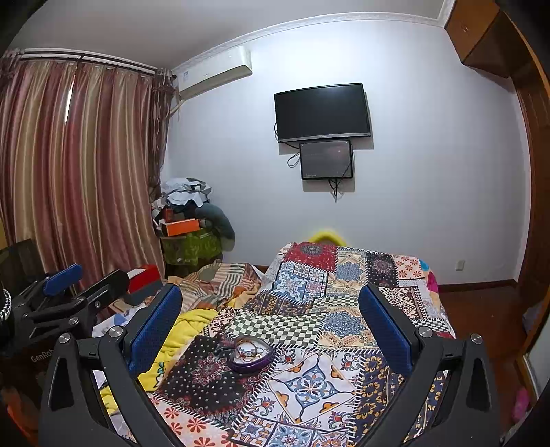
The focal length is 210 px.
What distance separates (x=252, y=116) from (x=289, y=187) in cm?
72.7

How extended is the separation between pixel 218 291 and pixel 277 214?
89.6 cm

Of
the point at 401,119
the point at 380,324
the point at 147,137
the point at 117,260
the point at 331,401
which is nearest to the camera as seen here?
the point at 380,324

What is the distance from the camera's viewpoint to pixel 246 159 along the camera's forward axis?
1.811 m

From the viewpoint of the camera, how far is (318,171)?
152.3 centimetres

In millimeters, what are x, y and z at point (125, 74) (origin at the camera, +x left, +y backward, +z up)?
(1496, -1400, 1605)

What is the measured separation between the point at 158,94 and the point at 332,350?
8.542 feet

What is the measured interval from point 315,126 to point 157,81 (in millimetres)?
1843

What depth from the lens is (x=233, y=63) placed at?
1.486 m

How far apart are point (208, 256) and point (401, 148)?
1852 mm

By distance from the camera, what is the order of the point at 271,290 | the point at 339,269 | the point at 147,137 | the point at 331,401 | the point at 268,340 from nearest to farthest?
the point at 331,401
the point at 268,340
the point at 271,290
the point at 339,269
the point at 147,137

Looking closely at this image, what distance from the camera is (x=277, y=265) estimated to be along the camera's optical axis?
93.8 cm

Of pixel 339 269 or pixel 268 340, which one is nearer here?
pixel 268 340

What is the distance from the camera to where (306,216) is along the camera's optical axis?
1718 millimetres

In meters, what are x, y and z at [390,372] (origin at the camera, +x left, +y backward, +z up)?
(-0.245, -0.297, -0.289)

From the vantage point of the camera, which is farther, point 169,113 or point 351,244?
point 169,113

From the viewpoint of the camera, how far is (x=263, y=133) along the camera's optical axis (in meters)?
1.697

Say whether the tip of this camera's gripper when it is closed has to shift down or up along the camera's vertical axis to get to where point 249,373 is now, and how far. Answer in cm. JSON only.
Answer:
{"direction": "down", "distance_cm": 28.9}

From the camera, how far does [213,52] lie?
1.631m

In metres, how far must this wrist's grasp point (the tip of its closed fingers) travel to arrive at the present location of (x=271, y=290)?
0.703

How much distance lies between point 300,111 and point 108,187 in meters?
1.748

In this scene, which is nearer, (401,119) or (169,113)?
(401,119)

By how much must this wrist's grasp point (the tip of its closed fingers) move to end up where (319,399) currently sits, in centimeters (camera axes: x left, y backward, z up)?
(-9.9, -17.4, -29.5)

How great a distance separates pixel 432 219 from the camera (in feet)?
4.242

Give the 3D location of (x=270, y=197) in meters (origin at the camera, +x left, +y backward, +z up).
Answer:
(-0.021, -1.807, 0.253)

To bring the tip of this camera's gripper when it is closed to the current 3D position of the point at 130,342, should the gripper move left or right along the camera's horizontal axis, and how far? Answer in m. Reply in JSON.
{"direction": "left", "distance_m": 0.057}

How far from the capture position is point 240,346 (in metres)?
0.451
